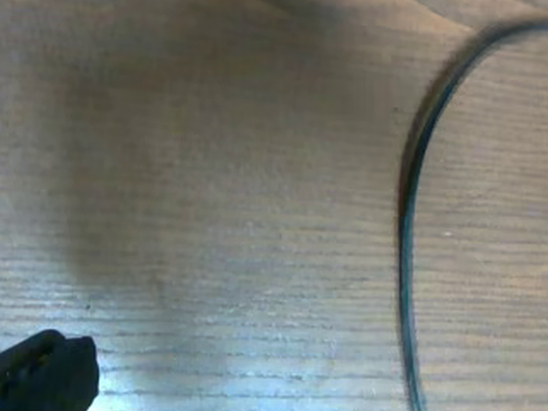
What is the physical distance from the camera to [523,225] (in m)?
0.23

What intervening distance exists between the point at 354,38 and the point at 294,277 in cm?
9.7

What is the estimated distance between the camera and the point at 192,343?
205mm

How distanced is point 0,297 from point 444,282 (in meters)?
0.16

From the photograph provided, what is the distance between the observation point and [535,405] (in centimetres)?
22.7

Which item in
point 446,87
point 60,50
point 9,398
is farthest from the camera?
point 446,87

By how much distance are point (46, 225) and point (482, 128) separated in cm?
17.0

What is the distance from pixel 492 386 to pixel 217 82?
0.16m

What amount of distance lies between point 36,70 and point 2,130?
0.076 ft

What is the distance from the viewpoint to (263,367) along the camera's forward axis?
209 millimetres

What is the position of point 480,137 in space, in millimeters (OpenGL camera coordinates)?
(87, 29, -224)

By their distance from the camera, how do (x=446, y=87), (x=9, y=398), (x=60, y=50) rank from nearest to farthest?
(x=9, y=398) → (x=60, y=50) → (x=446, y=87)

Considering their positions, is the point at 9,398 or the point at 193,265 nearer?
the point at 9,398

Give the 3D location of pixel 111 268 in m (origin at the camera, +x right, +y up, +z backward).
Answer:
(-0.055, -0.021, -0.201)

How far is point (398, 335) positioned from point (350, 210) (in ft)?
0.17

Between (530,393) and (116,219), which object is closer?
(116,219)

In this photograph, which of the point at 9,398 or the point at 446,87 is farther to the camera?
the point at 446,87

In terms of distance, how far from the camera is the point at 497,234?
22.5 cm

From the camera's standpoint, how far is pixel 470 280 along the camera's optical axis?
0.22 m

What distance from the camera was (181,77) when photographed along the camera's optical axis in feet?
0.67

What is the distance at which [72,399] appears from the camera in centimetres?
9.4

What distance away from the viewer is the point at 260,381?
0.21 meters

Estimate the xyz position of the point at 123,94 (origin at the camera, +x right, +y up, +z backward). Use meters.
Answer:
(-0.053, 0.040, -0.202)
